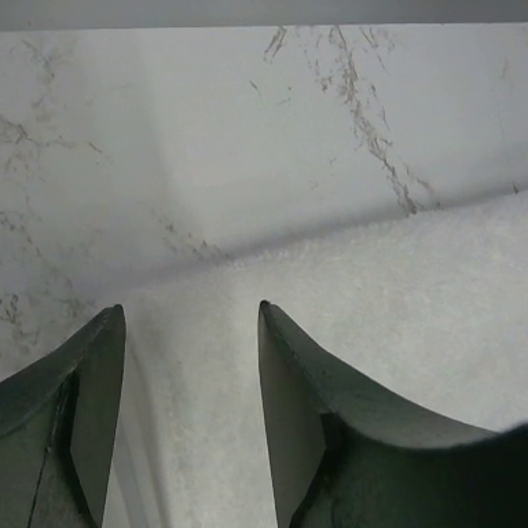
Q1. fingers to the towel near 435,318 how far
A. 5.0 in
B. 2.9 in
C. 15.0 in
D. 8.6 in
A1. A

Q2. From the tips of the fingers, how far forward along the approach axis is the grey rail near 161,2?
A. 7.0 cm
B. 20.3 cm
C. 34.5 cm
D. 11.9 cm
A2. D

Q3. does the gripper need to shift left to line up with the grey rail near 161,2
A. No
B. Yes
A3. B

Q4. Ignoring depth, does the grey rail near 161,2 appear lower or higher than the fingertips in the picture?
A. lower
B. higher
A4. B

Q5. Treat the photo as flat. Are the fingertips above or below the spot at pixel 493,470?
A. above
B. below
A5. A

